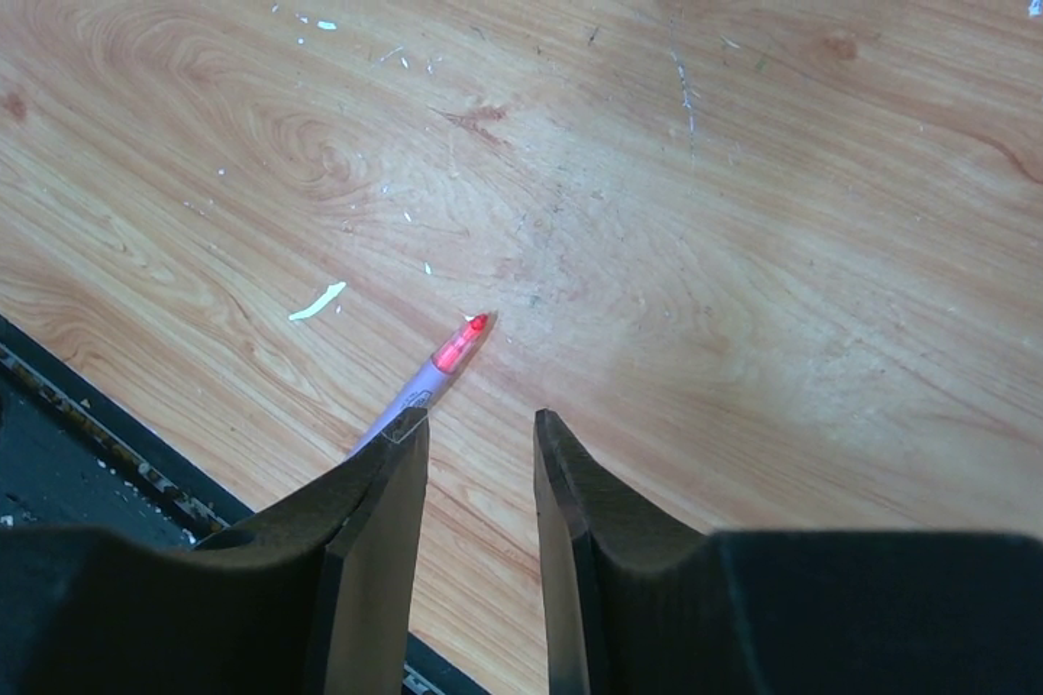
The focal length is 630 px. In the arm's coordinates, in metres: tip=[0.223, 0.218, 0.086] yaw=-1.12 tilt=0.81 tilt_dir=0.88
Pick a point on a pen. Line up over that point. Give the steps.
Pen: at (415, 390)
Going straight down, the gripper lands at: (575, 371)
Error right in the image ≈ -0.059 m
Error up in the image ≈ -0.010 m
Image right, in the arm's axes = (cos(yaw), sin(yaw)) = (cos(-1.12), sin(-1.12)) = (0.436, -0.900)
Image up, in the arm's axes = (-sin(yaw), cos(yaw)) = (0.900, 0.436)
Move = error right * image right + error up * image up = -0.059 * (0.436, -0.900) + (-0.010) * (0.900, 0.436) = (-0.035, 0.049) m
Target = tip + move = (0.223, 0.218) + (-0.035, 0.049) = (0.188, 0.267) m
Length of the move = sqrt((-0.035)^2 + 0.049^2) = 0.060 m
Lined up before moving (within 0.02 m)? 0.060 >= 0.02, so no
